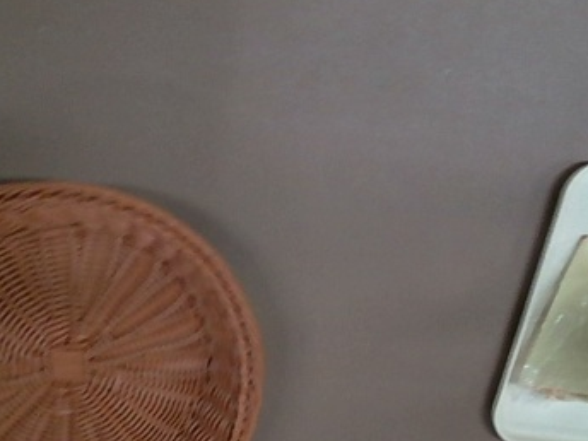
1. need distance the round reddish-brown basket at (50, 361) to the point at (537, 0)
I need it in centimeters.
48
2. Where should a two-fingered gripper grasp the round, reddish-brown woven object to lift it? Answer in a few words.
By its raised rim
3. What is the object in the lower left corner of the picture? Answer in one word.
Basket
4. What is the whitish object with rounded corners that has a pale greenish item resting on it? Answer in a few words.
A white tray
